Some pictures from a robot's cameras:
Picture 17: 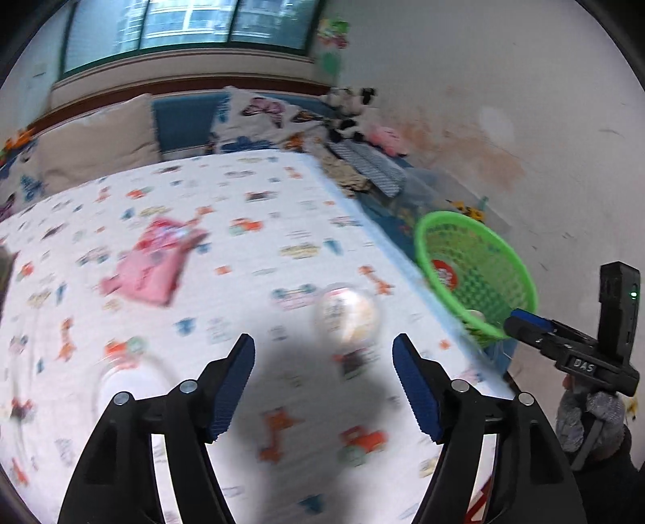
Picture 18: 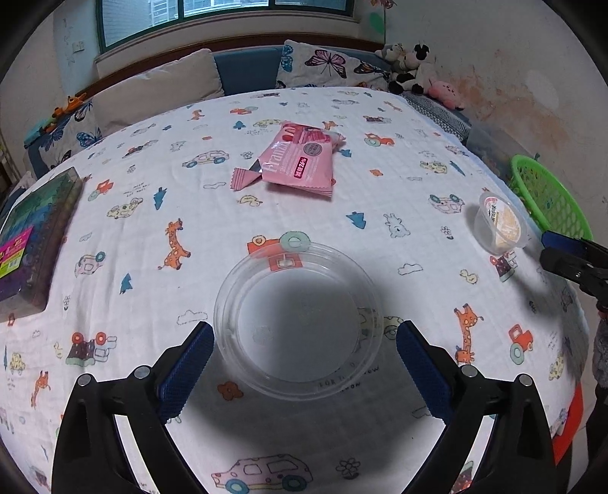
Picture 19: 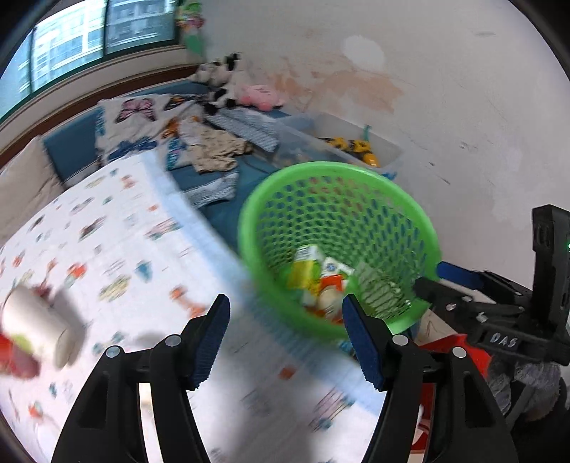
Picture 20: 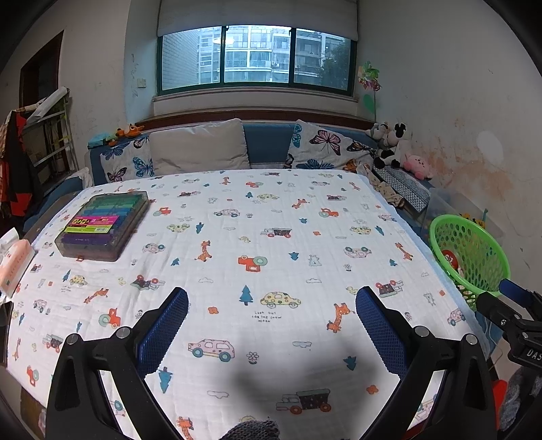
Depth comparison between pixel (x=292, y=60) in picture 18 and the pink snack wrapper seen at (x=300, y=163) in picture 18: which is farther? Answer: pixel (x=292, y=60) in picture 18
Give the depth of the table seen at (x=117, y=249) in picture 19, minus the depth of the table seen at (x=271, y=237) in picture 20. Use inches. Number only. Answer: -5.7
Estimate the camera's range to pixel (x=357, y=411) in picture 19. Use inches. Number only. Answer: 6.0
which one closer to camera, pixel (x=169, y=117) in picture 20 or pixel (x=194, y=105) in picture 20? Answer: pixel (x=169, y=117) in picture 20
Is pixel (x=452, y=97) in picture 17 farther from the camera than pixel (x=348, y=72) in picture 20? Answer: no
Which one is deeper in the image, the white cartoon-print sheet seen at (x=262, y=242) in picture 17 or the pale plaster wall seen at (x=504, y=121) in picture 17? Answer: pale plaster wall
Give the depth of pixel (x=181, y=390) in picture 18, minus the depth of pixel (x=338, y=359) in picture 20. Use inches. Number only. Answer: -5.0
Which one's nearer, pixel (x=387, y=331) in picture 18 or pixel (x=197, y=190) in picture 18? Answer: pixel (x=387, y=331) in picture 18
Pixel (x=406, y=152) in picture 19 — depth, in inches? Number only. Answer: 28.1
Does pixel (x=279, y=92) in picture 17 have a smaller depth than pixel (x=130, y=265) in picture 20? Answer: no
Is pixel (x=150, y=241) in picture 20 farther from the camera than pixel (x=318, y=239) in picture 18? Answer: yes
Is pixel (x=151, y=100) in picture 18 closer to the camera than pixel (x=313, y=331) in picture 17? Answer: no
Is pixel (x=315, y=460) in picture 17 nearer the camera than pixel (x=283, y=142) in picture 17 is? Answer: yes
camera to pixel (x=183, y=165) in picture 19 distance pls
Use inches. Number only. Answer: 34.4
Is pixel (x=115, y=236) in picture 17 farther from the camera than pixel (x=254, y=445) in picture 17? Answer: yes
